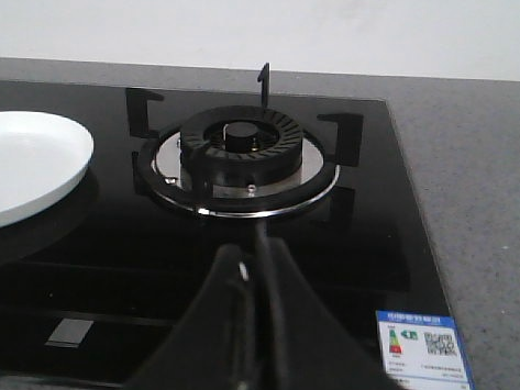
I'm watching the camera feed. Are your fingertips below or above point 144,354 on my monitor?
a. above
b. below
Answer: a
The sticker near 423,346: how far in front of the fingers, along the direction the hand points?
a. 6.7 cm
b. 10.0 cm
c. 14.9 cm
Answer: c
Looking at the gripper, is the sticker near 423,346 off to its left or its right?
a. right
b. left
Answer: a
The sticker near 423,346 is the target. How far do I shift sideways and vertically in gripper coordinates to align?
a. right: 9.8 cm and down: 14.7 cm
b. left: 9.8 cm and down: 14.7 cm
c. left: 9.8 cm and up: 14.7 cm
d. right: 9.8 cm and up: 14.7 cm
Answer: a
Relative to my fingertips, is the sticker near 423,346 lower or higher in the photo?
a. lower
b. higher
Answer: a
